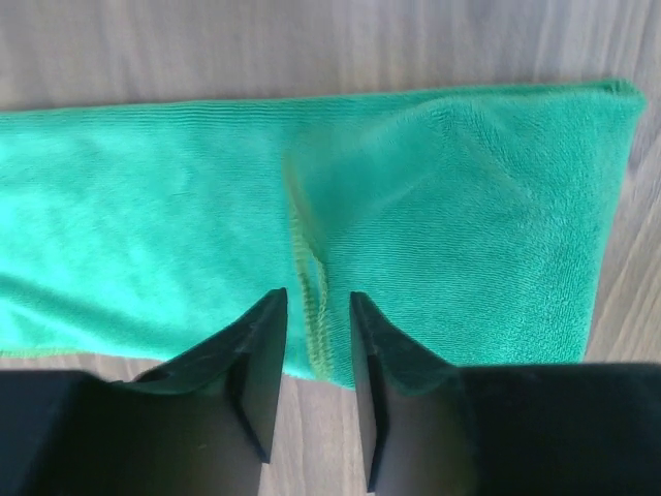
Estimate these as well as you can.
**Still short of the green towel @ column 460, row 204 after the jaws advance 3 inches straight ahead? True or false?**
false

**Which side of the fingers is the green towel @ column 460, row 204 on, and how far over in inches? Roughly is fine. Don't use digits.**
two inches to the right

